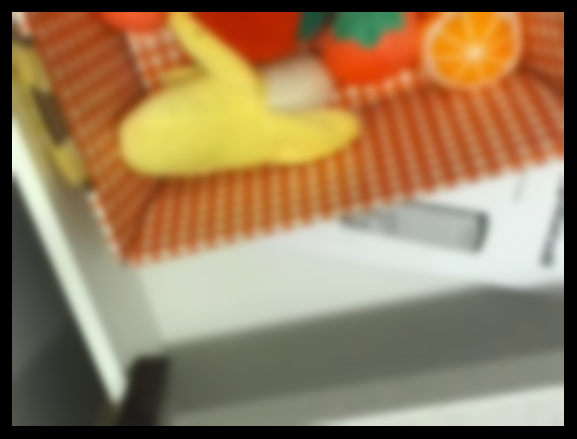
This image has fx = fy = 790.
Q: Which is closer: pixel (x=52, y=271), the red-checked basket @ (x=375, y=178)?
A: red-checked basket @ (x=375, y=178)
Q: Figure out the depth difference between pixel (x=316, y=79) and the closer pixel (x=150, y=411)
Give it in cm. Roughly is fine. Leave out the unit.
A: 32
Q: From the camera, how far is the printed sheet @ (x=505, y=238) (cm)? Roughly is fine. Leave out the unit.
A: 52
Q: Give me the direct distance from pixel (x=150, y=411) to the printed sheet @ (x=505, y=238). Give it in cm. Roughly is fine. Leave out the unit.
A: 42
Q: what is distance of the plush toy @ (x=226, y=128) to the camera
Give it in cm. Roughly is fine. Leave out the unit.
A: 43
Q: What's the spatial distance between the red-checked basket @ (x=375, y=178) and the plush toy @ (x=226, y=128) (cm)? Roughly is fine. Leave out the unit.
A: 9
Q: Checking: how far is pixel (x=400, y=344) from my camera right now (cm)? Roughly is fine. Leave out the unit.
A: 57
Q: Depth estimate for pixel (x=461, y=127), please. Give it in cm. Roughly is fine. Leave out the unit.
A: 44
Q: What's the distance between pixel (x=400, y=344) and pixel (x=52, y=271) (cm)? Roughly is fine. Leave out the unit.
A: 31
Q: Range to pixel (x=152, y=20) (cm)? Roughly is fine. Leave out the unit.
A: 43
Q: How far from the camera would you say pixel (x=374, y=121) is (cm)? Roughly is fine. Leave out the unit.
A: 47
